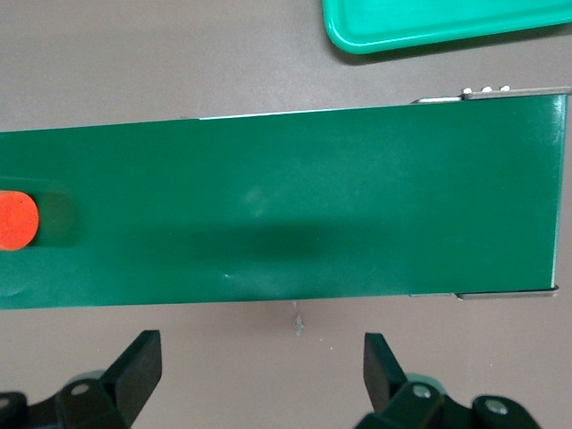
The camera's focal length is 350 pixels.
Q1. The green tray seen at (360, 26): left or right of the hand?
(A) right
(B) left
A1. A

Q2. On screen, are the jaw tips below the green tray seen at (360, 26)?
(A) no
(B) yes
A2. B

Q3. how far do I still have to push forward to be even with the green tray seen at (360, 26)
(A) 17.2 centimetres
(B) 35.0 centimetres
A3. A

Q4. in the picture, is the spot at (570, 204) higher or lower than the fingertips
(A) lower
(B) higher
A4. B

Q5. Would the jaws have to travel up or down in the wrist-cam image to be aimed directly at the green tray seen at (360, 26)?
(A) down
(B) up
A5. B

